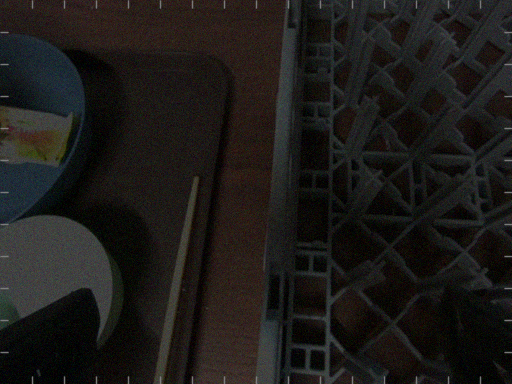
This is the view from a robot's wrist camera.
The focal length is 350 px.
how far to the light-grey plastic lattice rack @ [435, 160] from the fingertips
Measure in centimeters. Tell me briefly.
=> Around 24.8 cm, I'd say.
